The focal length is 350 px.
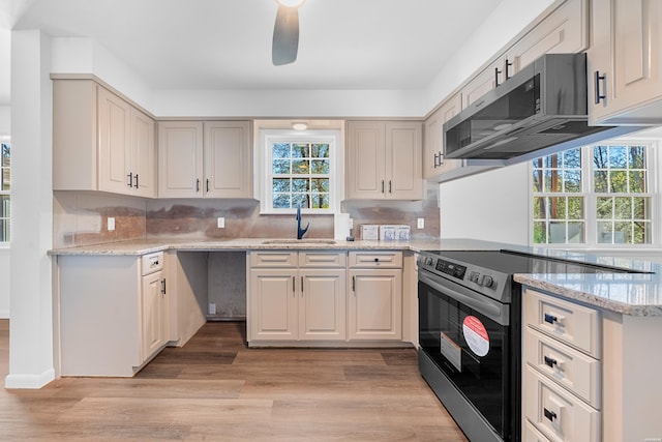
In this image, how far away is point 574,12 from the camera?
5.08 feet

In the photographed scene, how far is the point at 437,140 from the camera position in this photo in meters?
3.16

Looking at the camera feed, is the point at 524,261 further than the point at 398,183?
No

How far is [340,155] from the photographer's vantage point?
388 centimetres

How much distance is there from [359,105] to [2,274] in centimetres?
433

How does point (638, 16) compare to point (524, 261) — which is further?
point (524, 261)

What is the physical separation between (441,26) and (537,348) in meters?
2.07

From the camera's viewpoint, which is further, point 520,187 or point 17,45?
point 520,187

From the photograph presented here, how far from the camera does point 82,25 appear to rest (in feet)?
7.69

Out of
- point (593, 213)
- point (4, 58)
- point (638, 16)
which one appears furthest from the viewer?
point (593, 213)

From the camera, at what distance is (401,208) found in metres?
3.76

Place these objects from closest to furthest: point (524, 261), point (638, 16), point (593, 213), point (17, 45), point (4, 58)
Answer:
point (638, 16)
point (524, 261)
point (17, 45)
point (4, 58)
point (593, 213)

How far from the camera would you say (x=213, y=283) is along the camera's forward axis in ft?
12.8

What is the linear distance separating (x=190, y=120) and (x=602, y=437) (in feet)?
12.2

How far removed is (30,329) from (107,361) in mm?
532

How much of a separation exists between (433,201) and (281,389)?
95.8 inches

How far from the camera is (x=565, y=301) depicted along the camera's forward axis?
123 centimetres

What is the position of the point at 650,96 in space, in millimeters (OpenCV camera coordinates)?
(1121, -436, 1226)

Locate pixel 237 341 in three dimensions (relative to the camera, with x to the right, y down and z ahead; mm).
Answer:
(-875, 1122, 3262)

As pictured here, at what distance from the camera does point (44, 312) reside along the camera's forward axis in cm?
242

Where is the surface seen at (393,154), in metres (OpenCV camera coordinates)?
(0.63, -0.66, 3.49)

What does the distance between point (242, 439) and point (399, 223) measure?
254 centimetres

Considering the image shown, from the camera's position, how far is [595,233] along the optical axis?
12.4 feet
